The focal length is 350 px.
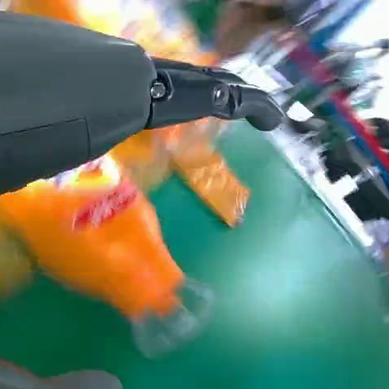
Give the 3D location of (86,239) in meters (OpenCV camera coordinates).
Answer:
(-0.066, 0.028, 0.213)

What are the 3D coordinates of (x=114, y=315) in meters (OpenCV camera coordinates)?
(-0.060, 0.091, 0.260)

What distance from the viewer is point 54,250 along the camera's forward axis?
21.3cm

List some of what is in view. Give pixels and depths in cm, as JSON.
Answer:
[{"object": "bottle", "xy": [96, 243], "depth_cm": 21.5}]

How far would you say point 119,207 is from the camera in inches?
8.97

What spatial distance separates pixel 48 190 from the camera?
211 mm

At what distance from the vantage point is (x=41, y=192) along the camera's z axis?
211 mm

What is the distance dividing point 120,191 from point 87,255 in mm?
47

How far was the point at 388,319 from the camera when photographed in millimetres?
655

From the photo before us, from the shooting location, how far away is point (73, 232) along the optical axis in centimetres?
21.1

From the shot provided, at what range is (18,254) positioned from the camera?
0.786 feet

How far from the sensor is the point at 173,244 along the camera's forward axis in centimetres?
37.1
